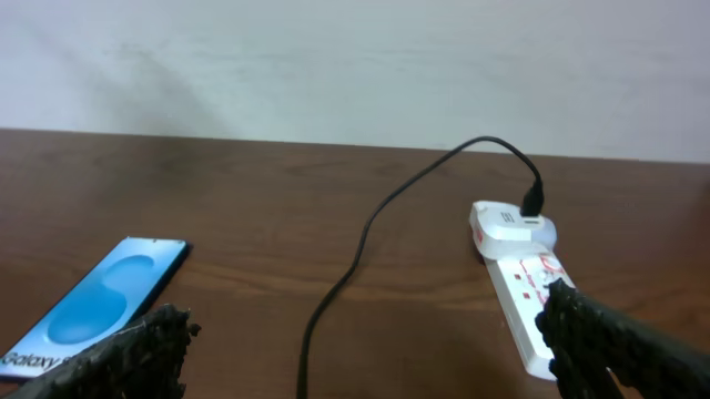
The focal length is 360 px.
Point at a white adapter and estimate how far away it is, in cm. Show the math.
Position in the image: (514, 238)
Opposite edges: (498, 297), (564, 271)
Size in pixels = √((564 − 498)² + (297 − 271)²) = 71 px
Real size ≈ 6.5 cm
Distance from the camera = focal length × real size ÷ size in pixels = 360 × 6.5 ÷ 71 = 33.0 cm
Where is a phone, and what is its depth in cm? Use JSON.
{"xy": [112, 297], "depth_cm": 30.8}
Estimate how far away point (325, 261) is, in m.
0.369
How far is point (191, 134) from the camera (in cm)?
63.6
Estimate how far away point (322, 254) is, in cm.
37.8
